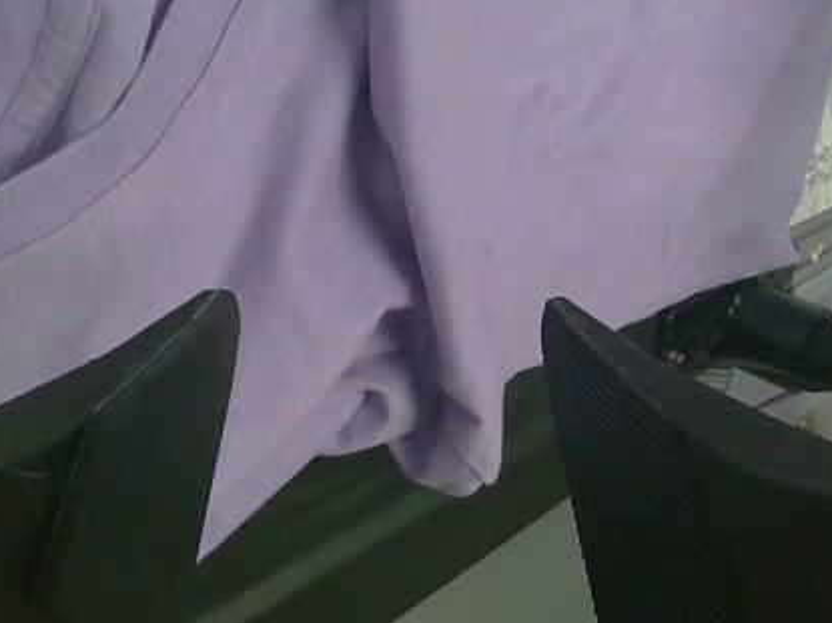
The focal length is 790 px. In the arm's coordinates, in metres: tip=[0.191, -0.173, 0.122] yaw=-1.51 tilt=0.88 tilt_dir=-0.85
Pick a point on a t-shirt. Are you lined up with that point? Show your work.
T-shirt: at (456, 25)
Spot straight below the gripper: (123, 174)
Offset right in the picture ≈ 0.134 m
Offset up in the picture ≈ 0.028 m
Picture right, in the arm's axes = (cos(yaw), sin(yaw)) = (cos(-1.51), sin(-1.51)) = (0.061, -0.998)
Picture up, in the arm's axes = (-sin(yaw), cos(yaw)) = (0.998, 0.061)
Move = offset right * picture right + offset up * picture up = 0.134 * (0.061, -0.998) + 0.028 * (0.998, 0.061) = (0.036, -0.132) m
Goal = tip + move = (0.191, -0.173) + (0.036, -0.132) = (0.227, -0.305) m
Distance to move = sqrt(0.036^2 + (-0.132)^2) = 0.137 m
Lined up (within 0.02 m)? 0.137 >= 0.02, so no
